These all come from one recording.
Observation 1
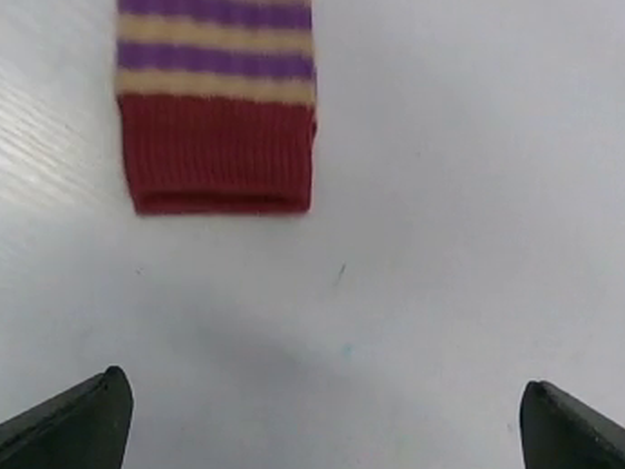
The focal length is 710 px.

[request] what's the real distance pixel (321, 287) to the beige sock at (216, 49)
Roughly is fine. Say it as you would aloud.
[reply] One hundred eight millimetres.
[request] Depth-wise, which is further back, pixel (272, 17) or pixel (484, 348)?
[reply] Pixel (484, 348).
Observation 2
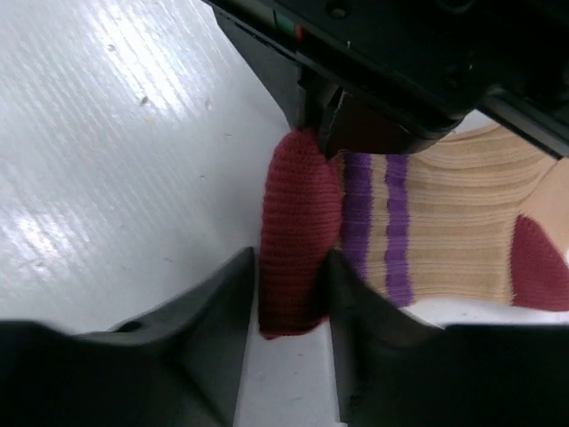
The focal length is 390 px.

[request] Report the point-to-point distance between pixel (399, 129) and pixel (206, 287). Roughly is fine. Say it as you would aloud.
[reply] Sixty-three millimetres.
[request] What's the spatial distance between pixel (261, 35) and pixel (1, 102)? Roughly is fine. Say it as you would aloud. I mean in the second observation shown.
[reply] One hundred thirteen millimetres.
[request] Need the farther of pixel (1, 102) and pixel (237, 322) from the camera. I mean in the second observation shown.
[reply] Pixel (1, 102).
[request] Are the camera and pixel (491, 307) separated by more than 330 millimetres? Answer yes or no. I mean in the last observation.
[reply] No.
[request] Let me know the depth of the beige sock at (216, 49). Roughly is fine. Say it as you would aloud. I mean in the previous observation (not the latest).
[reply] Two hundred ninety-two millimetres.
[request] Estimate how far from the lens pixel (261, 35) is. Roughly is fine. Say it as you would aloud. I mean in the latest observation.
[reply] Seventy-four millimetres.
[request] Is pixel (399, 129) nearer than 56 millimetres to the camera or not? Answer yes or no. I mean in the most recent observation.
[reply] No.
